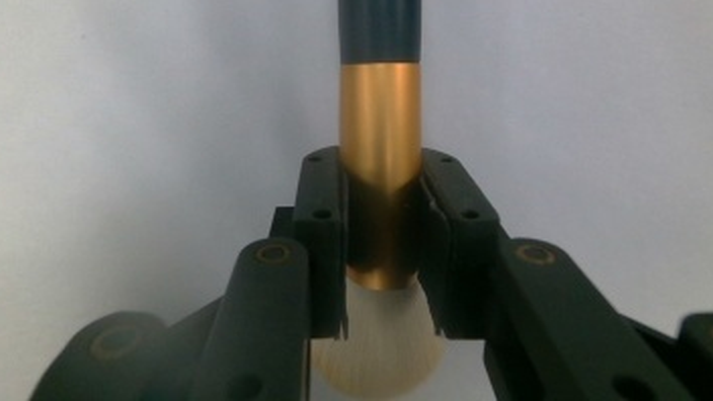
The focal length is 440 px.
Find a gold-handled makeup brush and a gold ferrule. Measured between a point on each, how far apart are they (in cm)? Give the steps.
Gold-handled makeup brush: at (375, 365), depth ≈ 7.7 cm
Gold ferrule: at (381, 86), depth ≈ 7.2 cm
Gap in the image plane ≈ 4.8 cm
Depth gap = 7.7 - 7.2 = 0.5 cm
Distance = √(gap in the image plane² + depth gap²) = √(4.8² + 0.5²) = 4.8 cm
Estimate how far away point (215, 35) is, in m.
0.12
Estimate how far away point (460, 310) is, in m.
0.07
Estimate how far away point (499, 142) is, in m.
0.12
